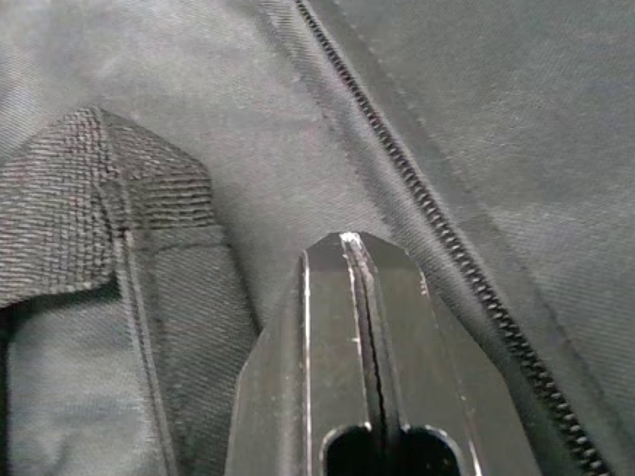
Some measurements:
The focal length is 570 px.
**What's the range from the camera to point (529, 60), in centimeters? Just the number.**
10.8

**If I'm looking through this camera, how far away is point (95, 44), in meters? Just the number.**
0.137

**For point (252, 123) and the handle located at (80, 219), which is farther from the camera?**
point (252, 123)

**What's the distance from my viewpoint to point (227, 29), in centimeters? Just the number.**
13.1

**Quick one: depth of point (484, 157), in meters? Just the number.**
0.102

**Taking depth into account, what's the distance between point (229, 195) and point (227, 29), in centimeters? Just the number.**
4.5

